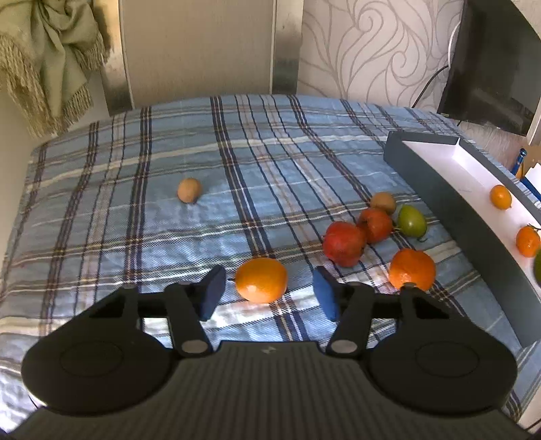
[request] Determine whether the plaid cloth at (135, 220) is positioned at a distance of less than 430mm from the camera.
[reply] Yes.
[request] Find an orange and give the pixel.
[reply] (261, 279)
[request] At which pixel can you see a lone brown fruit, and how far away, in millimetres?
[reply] (188, 190), 226mm
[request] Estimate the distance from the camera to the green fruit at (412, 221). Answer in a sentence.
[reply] From the viewpoint of this photo, the green fruit at (412, 221) is 203mm away.
